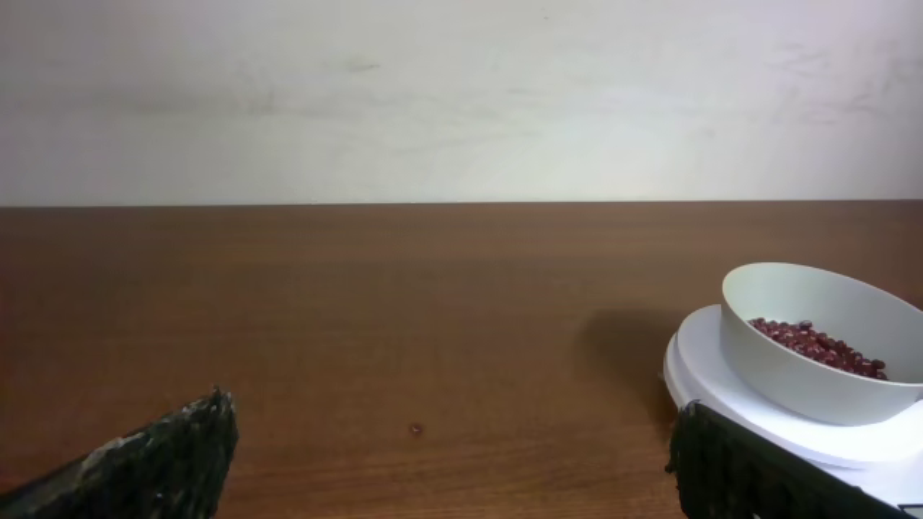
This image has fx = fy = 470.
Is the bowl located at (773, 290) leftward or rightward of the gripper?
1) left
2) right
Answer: 2) right
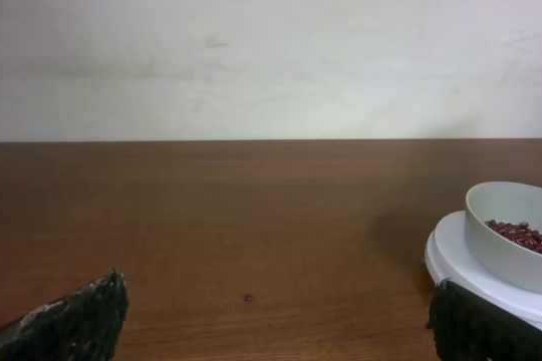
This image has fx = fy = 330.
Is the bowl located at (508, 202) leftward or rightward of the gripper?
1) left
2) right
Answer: 2) right
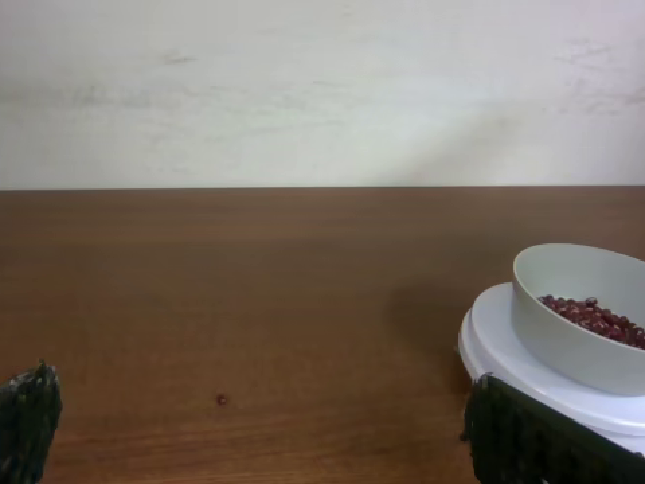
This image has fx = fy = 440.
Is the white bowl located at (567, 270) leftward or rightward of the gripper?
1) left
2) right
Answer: 2) right
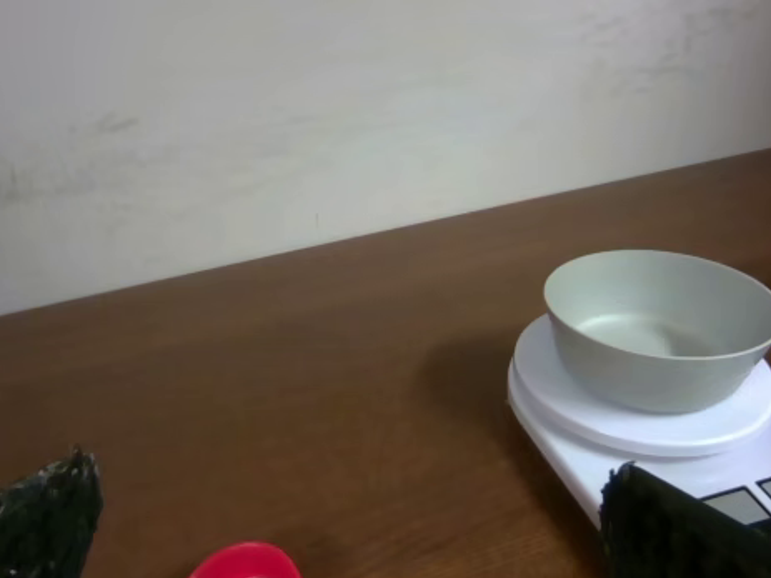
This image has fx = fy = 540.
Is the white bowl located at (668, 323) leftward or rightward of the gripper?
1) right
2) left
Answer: 1) right
